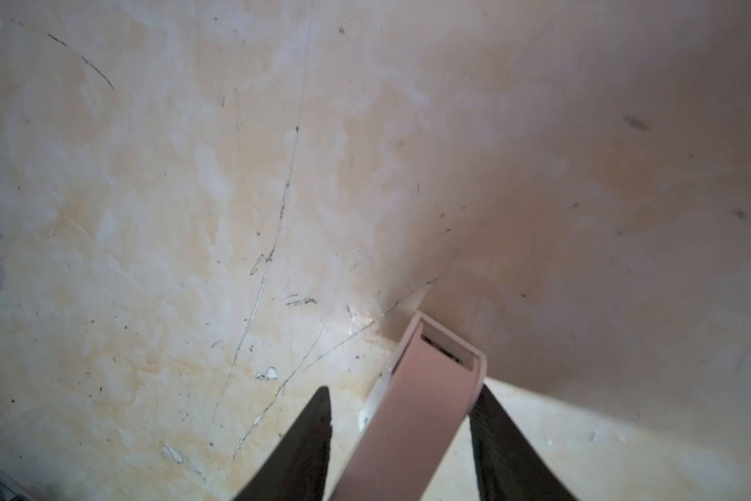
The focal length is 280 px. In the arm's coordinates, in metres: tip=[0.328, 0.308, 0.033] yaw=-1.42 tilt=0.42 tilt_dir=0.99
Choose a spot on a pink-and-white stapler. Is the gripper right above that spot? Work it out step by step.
Pink-and-white stapler: pixel (425, 380)
Going straight down, the gripper lands at: (394, 404)
Offset right in the picture ~ 0.013 m
Offset up in the picture ~ 0.016 m
Picture right, in the arm's axes = (cos(yaw), sin(yaw)) = (cos(-1.42), sin(-1.42)) = (0.150, -0.989)
Picture up, in the arm's axes = (-sin(yaw), cos(yaw)) = (0.989, 0.150)
Move = offset right * picture right + offset up * picture up = 0.013 * (0.150, -0.989) + 0.016 * (0.989, 0.150) = (0.018, -0.010) m
Goal = tip + move = (0.328, 0.308) + (0.018, -0.010) = (0.346, 0.298) m
Distance to move = sqrt(0.018**2 + (-0.010)**2) = 0.021 m
Lined up (within 0.02 m)? 0.021 >= 0.02, so no
